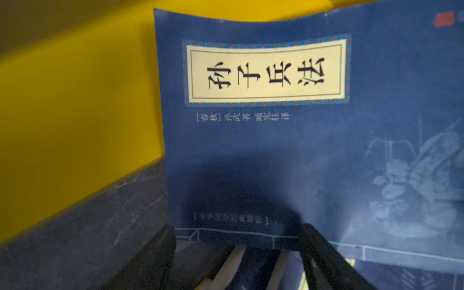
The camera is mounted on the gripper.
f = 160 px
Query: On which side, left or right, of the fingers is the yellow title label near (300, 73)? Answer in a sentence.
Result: To center on the yellow title label near (300, 73), the arm must translate right.
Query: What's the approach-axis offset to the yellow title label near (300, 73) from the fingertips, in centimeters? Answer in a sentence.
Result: Counting only the direction the gripper points, the yellow title label near (300, 73) is ahead of the jaw tips by 4.1 centimeters.
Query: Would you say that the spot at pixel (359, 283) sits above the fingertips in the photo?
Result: No.
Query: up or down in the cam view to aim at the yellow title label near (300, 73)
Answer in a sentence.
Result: Per the wrist feed, pointing the jaws at the yellow title label near (300, 73) needs a move up.
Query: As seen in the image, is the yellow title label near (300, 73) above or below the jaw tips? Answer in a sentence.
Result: The yellow title label near (300, 73) appears above the jaw tips in the image.
